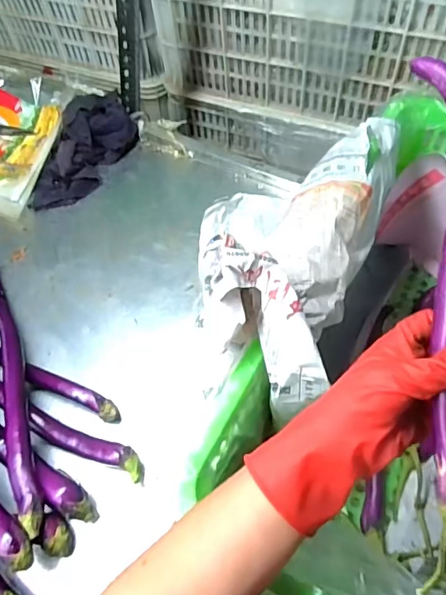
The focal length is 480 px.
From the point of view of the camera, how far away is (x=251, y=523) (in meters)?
0.33

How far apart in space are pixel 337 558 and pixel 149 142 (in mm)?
642

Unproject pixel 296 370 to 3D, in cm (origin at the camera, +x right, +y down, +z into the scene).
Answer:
(6.9, 6.8, 45.9)

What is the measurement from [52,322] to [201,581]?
418 millimetres

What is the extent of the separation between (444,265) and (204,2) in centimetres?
64.6

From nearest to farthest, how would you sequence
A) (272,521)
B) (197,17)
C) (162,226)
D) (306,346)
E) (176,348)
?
(272,521) < (306,346) < (176,348) < (162,226) < (197,17)

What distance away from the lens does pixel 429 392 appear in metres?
0.33

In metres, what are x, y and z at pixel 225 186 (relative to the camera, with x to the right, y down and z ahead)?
(0.003, -0.176, 0.748)

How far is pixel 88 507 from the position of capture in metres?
0.50

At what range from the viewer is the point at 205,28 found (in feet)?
2.64

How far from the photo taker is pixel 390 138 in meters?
0.61

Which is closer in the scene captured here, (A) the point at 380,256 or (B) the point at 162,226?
(B) the point at 162,226

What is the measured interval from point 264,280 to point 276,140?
0.57 meters

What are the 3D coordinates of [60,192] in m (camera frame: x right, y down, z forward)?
(-0.257, -0.166, 0.742)

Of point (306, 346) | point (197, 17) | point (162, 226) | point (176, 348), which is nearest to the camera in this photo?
point (306, 346)

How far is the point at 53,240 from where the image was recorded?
0.71 meters

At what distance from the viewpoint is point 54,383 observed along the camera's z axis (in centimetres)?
56.8

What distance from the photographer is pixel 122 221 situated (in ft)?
2.35

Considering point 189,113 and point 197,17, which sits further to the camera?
point 189,113

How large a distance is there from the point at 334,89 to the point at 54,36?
1.928 ft

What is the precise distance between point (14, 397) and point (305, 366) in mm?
322

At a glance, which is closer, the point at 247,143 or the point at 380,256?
the point at 380,256

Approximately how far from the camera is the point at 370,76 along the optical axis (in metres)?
0.76
